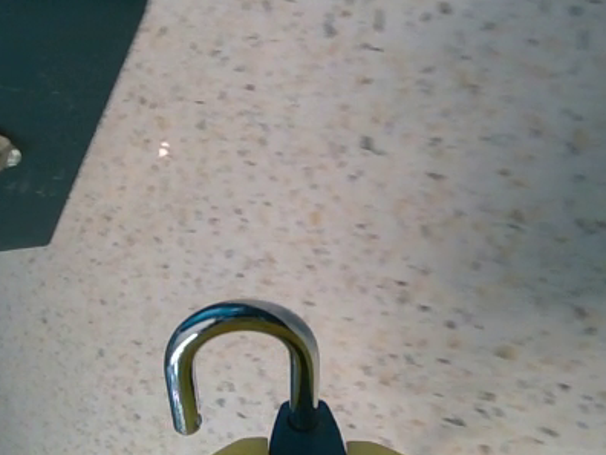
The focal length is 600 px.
Seen from the camera, the spot at pixel x=233, y=104 lies further off than the padlock at x=251, y=322 by about 99 millimetres.
The distance between the lens and the spot at pixel x=409, y=74 is 136 millimetres.
The spot at pixel x=317, y=409 has a depth from the camera of 94 millimetres.
Of the spot at pixel x=502, y=451 and the spot at pixel x=325, y=210, the one farther from the camera is the spot at pixel x=325, y=210.
The estimated depth of the spot at pixel x=513, y=304 from the camera is 122 millimetres.
The distance from the camera to the spot at pixel x=516, y=311 is 121 millimetres.
